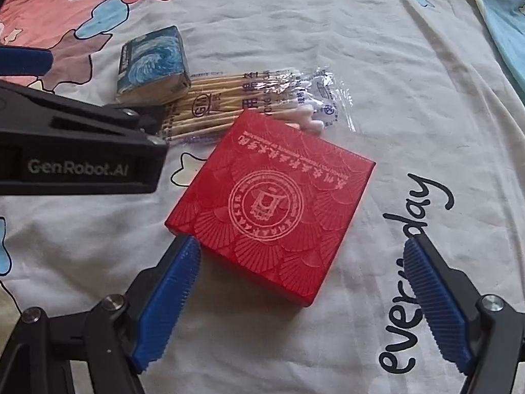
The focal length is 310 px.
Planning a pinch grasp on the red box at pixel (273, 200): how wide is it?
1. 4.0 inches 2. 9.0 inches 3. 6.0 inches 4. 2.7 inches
4

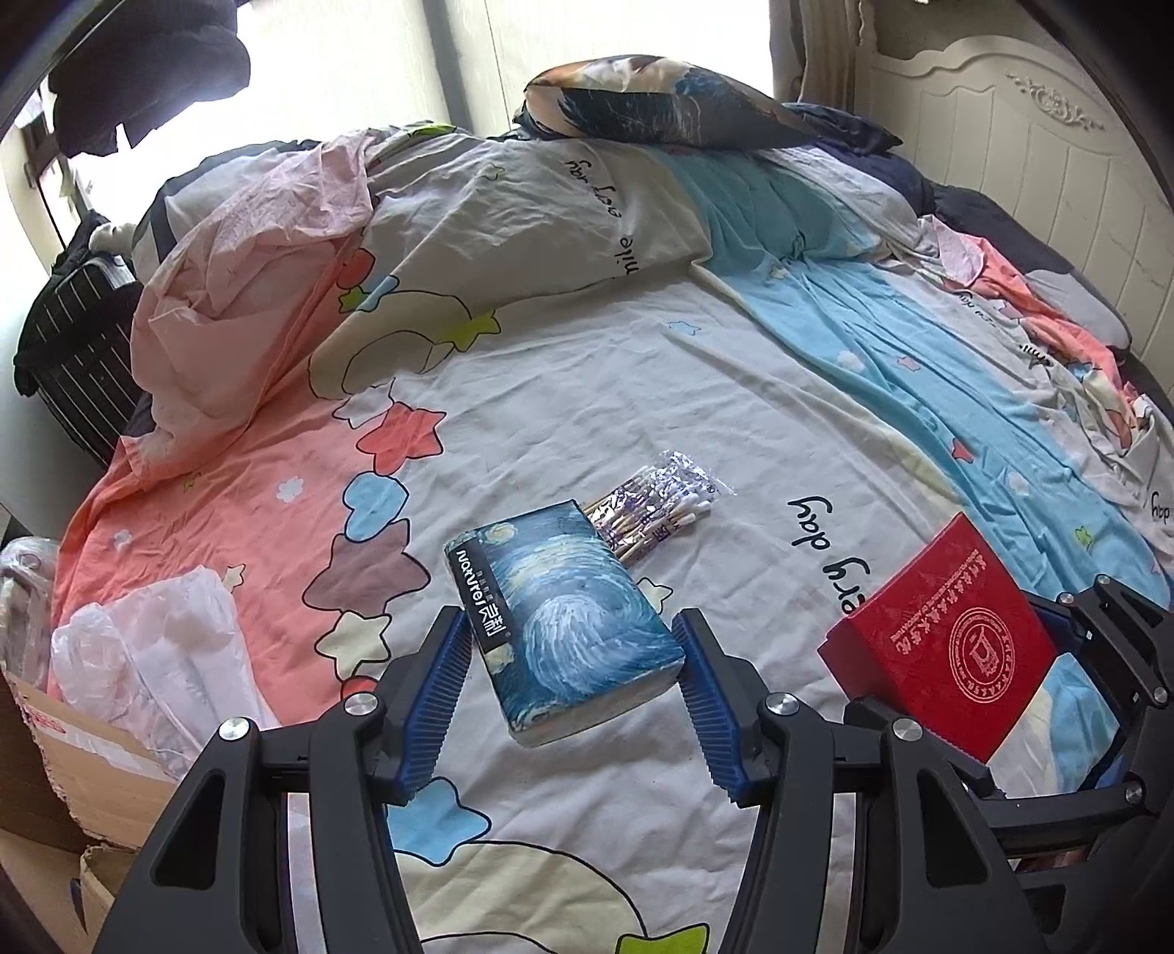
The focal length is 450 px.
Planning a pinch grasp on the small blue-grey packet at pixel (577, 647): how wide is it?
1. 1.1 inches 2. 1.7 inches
2

